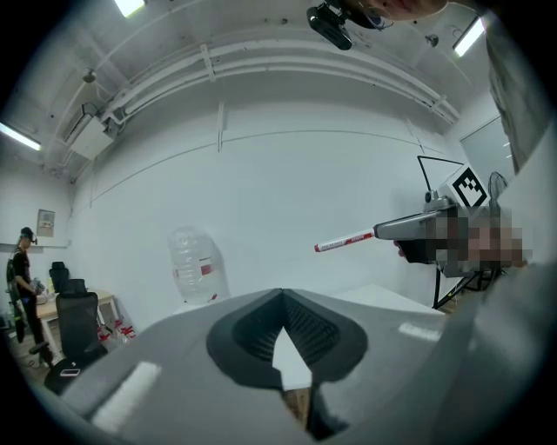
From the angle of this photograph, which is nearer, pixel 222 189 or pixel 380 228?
pixel 380 228

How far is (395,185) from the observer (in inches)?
38.73

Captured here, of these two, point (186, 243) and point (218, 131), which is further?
point (218, 131)

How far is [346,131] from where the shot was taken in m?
1.045

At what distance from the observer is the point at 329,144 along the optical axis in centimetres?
101.7

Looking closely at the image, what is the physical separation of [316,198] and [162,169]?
57.57 inches

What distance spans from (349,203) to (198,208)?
118.5 centimetres

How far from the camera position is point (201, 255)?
0.717 m

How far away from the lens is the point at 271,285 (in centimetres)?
88.0

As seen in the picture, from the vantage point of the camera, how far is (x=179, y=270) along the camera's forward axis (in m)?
0.623

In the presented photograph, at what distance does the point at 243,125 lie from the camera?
3.405 feet

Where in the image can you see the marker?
(345, 242)

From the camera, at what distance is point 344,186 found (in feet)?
3.185

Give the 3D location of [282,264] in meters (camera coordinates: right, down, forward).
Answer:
(0.021, 0.295, 0.899)

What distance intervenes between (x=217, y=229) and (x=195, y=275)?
1.230ft

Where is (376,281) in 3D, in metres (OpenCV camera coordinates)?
(0.794, 0.480, 0.883)

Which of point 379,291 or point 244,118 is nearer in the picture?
point 379,291

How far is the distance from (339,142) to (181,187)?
1.454 metres
